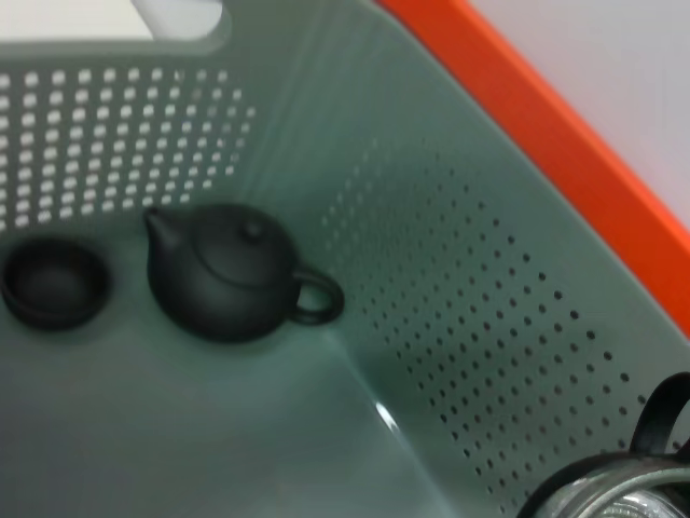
Prompt: Quick check: how far is the black teapot at column 226, row 275 from the small black cup at column 54, row 283?
a) 14.6 cm b) 8.1 cm
Response: b

Prompt: Quick check: how far is the point at column 100, row 466 from the point at column 139, row 351?
a) 10.8 cm b) 3.2 cm c) 1.8 cm d) 5.9 cm
Response: d

Prompt: Quick check: how far is the point at column 620, row 425 from the point at column 114, row 494?
a) 21.3 cm b) 2.7 cm c) 10.7 cm d) 5.4 cm
Response: a

Prompt: Quick check: how far is the point at column 469, row 36 from the point at column 45, row 113?
a) 4.6 cm b) 8.9 cm c) 2.4 cm d) 17.4 cm
Response: d

Prompt: how far away is the small black cup at column 54, row 283 from the camera in this shot
a) 10.3 cm b) 31.2 cm c) 5.9 cm d) 17.9 cm
Response: b

Prompt: Which is farther from the spot the photo was taken from, the point at column 620, row 425 or the point at column 139, row 351?
a) the point at column 620, row 425 b) the point at column 139, row 351
Response: b

Prompt: Estimate the camera's range to the black teapot at column 226, row 275.
a) 31.3 cm b) 13.7 cm c) 20.7 cm
Response: a

Prompt: Estimate the distance between the camera and the point at column 45, row 113.
a) 39.3 cm b) 26.1 cm
Response: b

